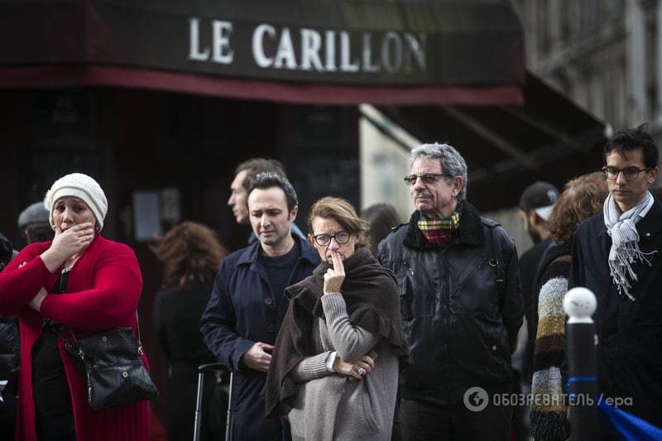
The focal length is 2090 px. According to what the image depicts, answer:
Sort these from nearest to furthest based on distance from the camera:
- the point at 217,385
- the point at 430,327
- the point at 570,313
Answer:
the point at 570,313 → the point at 430,327 → the point at 217,385

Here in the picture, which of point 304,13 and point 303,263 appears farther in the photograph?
point 304,13

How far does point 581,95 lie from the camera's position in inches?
2670

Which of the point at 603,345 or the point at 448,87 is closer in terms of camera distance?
the point at 603,345

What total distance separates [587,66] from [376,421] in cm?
5667

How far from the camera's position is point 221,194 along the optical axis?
21.4 meters

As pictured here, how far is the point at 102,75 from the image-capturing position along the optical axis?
16.5 m

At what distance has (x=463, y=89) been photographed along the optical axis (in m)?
19.5

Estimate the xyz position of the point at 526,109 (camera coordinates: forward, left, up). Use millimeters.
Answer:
(21154, -1981, 1123)

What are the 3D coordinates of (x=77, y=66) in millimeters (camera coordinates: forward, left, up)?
(16532, 2007, 1218)

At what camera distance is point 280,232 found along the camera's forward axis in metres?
11.8

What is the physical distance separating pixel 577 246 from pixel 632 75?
47788 millimetres

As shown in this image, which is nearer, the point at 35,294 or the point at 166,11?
the point at 35,294

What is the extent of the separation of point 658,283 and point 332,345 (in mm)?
1623

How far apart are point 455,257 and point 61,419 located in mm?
2406

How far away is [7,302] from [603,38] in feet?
175

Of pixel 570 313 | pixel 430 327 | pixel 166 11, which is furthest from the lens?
pixel 166 11

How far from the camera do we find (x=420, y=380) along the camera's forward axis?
1118cm

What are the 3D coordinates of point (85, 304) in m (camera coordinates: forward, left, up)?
(10.11, 1.19, -0.40)

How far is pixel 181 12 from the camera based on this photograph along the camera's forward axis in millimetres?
17485

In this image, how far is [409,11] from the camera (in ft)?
63.7

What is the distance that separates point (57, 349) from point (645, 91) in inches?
1861

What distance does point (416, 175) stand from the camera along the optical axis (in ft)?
37.8
